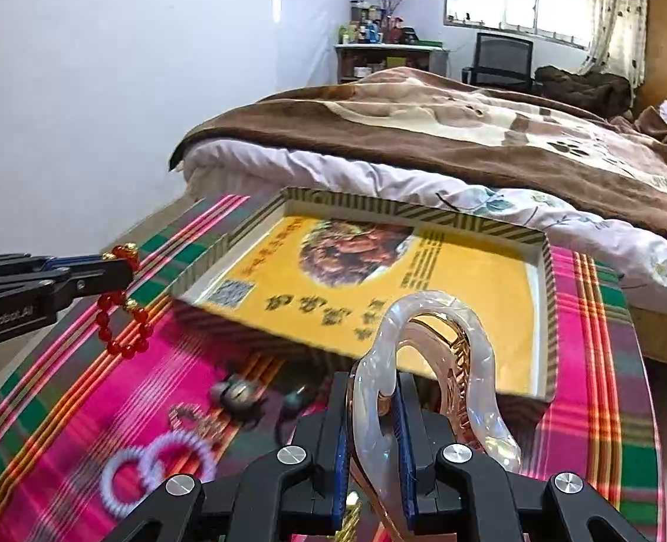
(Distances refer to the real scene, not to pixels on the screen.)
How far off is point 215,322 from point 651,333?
76.2cm

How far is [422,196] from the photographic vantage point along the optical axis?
0.656 meters

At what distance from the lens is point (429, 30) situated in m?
2.316

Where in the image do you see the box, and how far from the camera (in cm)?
(546, 311), 27.8 cm

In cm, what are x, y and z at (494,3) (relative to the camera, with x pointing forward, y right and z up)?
(202.5, 115.7, 209.3)

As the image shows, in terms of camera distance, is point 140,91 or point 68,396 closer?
point 68,396

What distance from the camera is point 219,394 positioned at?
242mm

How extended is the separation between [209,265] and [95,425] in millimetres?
194

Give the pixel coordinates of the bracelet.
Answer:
(125, 328)

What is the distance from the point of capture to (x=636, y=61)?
59.55 inches

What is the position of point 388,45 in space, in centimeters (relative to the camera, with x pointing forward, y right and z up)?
(221.4, 34.8, 161.6)

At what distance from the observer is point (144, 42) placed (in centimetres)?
114.6

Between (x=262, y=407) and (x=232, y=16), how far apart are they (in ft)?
6.374

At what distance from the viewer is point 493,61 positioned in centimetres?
214.7

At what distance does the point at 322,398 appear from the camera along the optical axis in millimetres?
251

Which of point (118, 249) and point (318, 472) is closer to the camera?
point (318, 472)

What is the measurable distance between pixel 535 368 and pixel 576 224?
1.389 ft

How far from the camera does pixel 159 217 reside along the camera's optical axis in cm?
153.7

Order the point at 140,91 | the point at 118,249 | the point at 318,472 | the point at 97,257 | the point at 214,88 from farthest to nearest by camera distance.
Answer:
1. the point at 214,88
2. the point at 140,91
3. the point at 118,249
4. the point at 97,257
5. the point at 318,472
